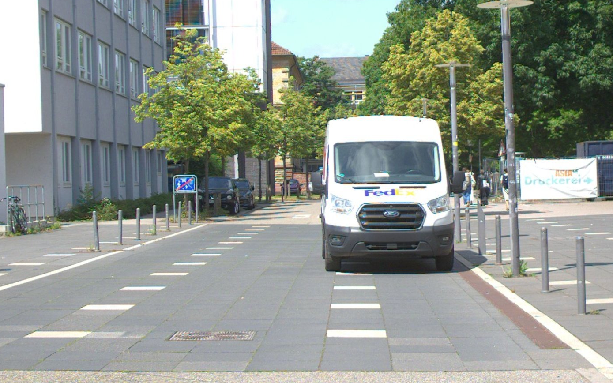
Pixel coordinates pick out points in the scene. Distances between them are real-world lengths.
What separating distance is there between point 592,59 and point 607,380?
6022cm

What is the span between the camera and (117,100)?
64883mm

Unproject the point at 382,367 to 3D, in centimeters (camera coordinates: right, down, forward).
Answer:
(59, 134, 1162)

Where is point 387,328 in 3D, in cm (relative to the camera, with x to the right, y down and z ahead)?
(78, 131, 1453)

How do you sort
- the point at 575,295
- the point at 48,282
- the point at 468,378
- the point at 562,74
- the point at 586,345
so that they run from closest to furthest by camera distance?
the point at 468,378 < the point at 586,345 < the point at 575,295 < the point at 48,282 < the point at 562,74

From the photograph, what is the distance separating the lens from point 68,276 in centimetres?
2196

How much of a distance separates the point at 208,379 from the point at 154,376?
53 cm

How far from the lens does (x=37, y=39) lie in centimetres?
5176

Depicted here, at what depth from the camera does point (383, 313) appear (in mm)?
16058

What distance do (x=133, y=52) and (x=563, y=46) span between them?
19.9 metres

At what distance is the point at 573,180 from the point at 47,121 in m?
25.1

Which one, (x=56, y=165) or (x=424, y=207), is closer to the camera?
(x=424, y=207)

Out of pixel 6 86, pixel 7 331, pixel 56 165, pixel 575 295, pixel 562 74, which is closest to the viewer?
pixel 7 331

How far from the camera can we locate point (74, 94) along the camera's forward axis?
55498mm

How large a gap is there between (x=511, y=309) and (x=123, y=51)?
172 feet

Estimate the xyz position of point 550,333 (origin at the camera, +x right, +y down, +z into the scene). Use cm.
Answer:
(226, 131, 1401)

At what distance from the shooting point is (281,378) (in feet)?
36.3

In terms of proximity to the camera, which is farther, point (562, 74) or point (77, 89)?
point (562, 74)

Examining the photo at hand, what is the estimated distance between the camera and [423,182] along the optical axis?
23.1 meters

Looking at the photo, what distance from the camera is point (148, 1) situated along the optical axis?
76479 mm

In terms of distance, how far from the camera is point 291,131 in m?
76.6

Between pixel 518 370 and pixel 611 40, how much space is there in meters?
60.6

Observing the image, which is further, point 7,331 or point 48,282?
point 48,282
